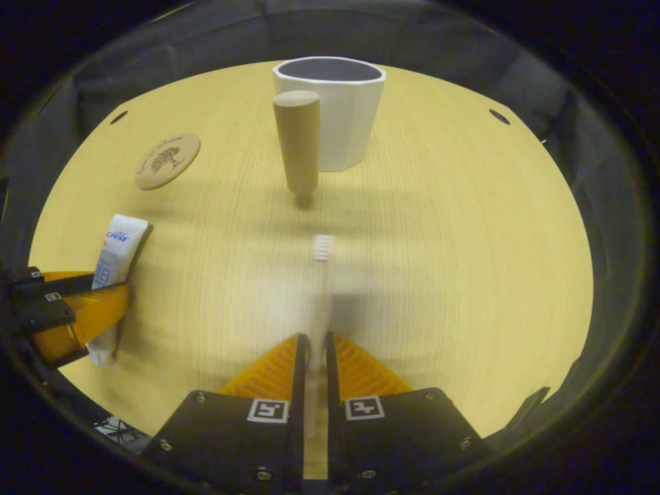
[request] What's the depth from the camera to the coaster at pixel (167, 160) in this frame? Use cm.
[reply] Along the camera's viewing axis, the coaster at pixel (167, 160) is 18.2 centimeters out.
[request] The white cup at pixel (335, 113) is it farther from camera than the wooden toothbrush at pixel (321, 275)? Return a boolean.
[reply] false
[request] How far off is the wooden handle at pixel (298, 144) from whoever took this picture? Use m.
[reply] In camera coordinates, the wooden handle at pixel (298, 144) has a depth of 0.104 meters.
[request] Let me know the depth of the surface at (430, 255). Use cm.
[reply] The z-distance from the camera to the surface at (430, 255) is 16.3 centimeters.
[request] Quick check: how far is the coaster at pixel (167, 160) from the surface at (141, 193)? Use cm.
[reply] In the real scene, the coaster at pixel (167, 160) and the surface at (141, 193) are separated by 5.2 centimeters, point to point.
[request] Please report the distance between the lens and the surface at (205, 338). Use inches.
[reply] Measured from the camera, the surface at (205, 338) is 5.3 inches away.
